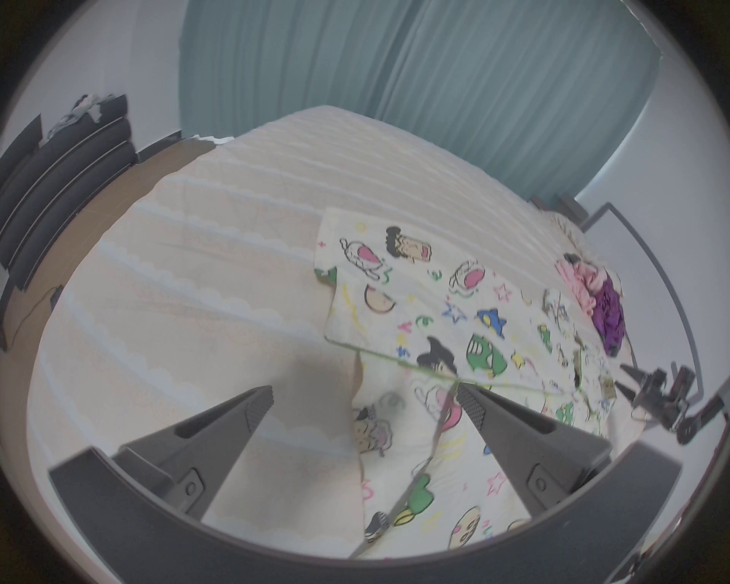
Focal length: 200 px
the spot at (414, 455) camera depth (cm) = 12
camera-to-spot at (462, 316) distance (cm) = 19
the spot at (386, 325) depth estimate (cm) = 16
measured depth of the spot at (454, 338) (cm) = 18
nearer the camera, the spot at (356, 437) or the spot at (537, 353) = spot at (356, 437)
